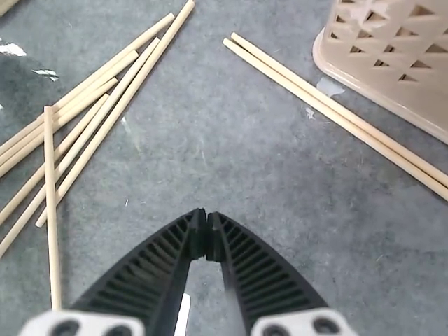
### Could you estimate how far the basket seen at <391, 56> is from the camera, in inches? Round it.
Somewhere near 7 inches.

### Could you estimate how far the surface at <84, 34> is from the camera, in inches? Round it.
Somewhere near 10 inches.

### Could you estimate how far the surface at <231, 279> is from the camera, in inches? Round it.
Somewhere near 4 inches.

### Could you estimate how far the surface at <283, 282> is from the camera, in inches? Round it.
Somewhere near 4 inches.

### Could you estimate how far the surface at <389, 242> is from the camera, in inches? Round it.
Somewhere near 8 inches.

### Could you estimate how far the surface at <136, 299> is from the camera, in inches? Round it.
Somewhere near 3 inches.

